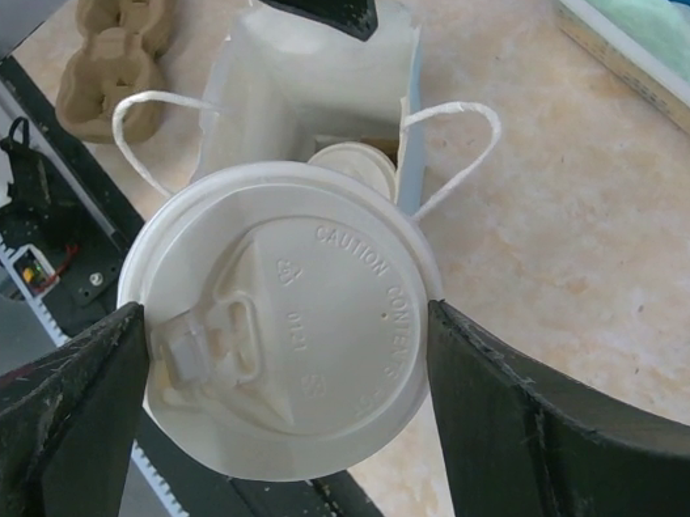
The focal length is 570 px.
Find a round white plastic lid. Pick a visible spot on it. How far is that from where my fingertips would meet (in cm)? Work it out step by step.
Where the fingertips would meet: pixel (290, 311), depth ≈ 14.9 cm
Round white plastic lid: pixel (279, 274), depth ≈ 14.3 cm
Ahead = object depth - fingertip depth = 14.3 - 14.9 = -0.6 cm
Right of the fingertips ≈ -0.3 cm
Down from the fingertips ≈ -1.0 cm
Total distance = sqrt(ahead^2 + right^2 + down^2) = sqrt((-0.6)^2 + (-0.3)^2 + (-1.0)^2) = 1.2 cm
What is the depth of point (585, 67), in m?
0.577
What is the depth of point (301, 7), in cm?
29.0
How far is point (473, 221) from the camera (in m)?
0.565
